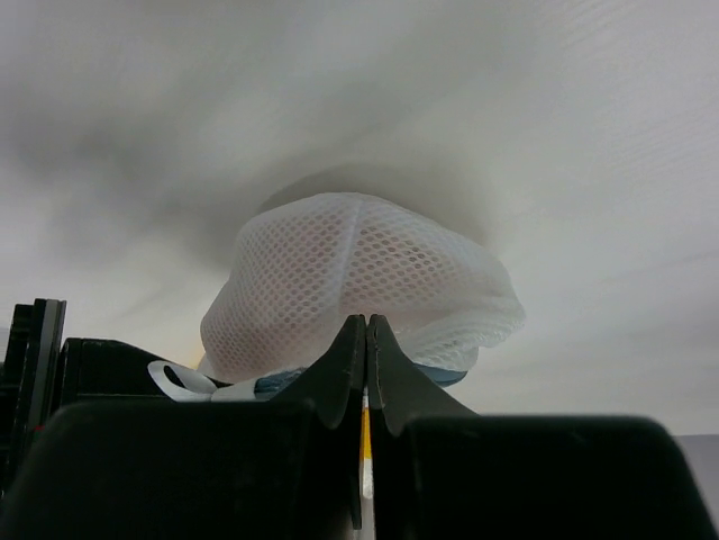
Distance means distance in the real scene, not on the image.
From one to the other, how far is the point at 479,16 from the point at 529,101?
43 mm

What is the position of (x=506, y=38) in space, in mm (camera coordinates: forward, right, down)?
(159, 52, -85)

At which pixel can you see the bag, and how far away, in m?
(360, 270), 0.214 m

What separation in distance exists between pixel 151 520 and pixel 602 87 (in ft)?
0.651

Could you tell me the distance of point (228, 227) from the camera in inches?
11.02

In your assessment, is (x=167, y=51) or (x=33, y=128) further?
(x=33, y=128)

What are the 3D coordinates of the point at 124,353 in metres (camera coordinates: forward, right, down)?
(0.165, -0.091, 0.031)

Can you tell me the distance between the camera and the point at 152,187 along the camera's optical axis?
255 millimetres

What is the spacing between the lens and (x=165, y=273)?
34.2 centimetres

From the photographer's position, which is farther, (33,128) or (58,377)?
(33,128)

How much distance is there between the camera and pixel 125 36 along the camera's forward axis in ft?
0.578

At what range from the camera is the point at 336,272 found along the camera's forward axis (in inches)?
8.37

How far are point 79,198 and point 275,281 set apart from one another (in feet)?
0.502

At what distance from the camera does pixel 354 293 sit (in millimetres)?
214

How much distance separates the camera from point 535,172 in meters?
0.211

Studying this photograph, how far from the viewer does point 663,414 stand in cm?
47.8

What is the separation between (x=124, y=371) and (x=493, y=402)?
43.5 centimetres

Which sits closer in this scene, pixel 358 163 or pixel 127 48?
pixel 127 48
